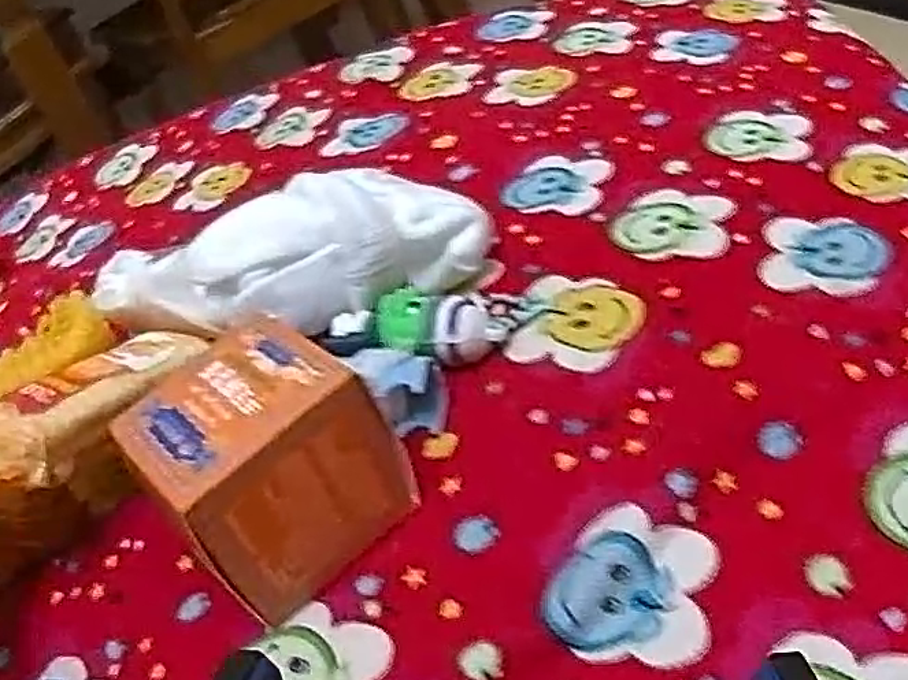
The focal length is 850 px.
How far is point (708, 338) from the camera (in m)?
0.211
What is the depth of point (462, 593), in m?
0.181
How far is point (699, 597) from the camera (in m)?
0.167
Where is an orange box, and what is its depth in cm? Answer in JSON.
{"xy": [265, 443], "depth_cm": 16.2}
